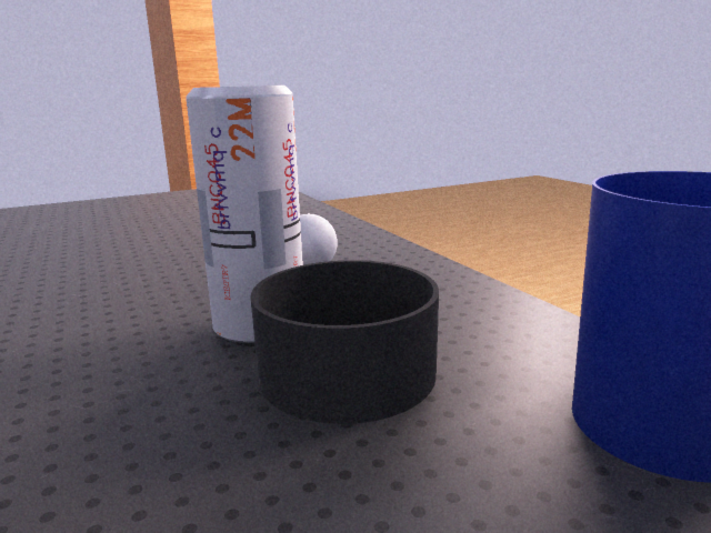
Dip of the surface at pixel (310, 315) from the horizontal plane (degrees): 89
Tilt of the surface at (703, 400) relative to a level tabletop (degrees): 89
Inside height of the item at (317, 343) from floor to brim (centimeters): 4
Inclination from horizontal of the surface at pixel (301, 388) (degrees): 89
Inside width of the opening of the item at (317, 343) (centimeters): 8
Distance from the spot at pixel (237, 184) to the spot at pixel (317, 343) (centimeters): 10
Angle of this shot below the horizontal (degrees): 18
